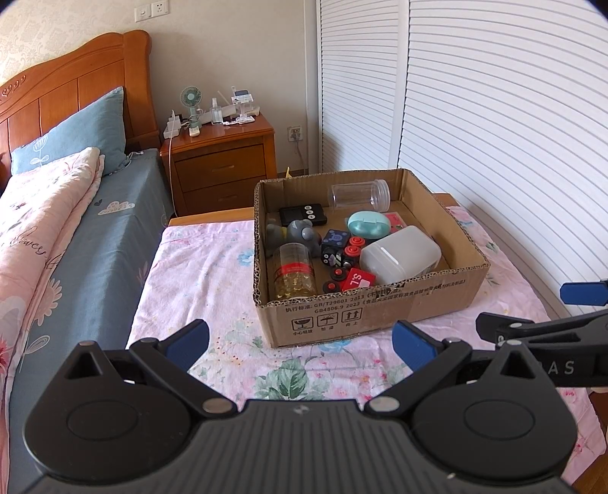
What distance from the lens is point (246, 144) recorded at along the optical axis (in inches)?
42.27

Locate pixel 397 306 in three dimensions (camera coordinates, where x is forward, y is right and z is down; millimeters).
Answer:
(272, 97, 52)

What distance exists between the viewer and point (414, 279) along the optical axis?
25.0cm

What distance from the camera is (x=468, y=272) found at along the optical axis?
0.257 meters

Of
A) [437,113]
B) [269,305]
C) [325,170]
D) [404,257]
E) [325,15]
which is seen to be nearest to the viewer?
[269,305]

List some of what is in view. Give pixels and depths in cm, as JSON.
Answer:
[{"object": "cardboard box", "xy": [370, 304], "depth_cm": 26.0}]

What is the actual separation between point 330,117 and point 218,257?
3.856 feet

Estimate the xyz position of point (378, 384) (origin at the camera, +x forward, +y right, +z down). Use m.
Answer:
(0.254, 0.077, 0.129)

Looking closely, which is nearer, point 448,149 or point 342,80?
point 448,149

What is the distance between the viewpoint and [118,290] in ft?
1.705

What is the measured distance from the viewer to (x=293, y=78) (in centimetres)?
129.7

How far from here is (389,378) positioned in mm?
259

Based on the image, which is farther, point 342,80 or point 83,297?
point 342,80

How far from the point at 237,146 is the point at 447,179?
0.804 m

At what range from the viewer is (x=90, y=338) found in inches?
15.43

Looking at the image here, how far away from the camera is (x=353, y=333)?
292 millimetres

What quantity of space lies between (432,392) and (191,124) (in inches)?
52.34

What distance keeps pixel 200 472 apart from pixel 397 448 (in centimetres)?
3.8
